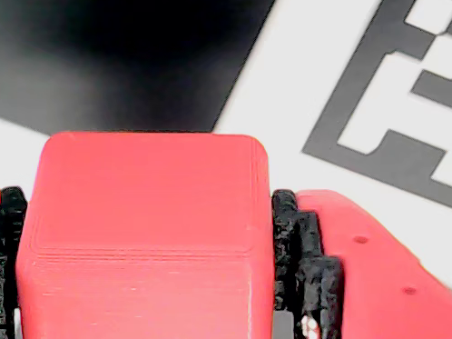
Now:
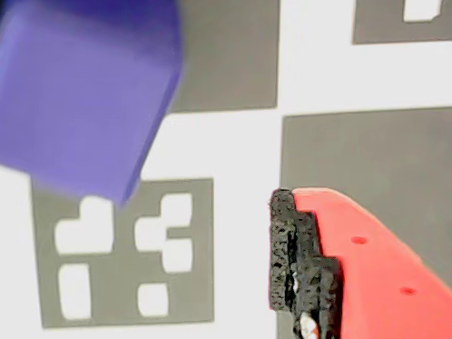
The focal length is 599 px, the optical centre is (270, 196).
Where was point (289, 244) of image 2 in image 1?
moved
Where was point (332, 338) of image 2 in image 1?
on the gripper
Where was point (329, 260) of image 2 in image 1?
on the gripper
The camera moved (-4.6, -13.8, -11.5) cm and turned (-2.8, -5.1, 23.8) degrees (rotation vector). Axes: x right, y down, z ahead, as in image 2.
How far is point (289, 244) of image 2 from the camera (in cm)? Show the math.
Match in image 1: it moved, so can't triangulate
Estimated depth ≈ 11.9 cm
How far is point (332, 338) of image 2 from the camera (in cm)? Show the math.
Match in image 1: it moves with the camera, so can't triangulate
Estimated depth ≈ 10.1 cm
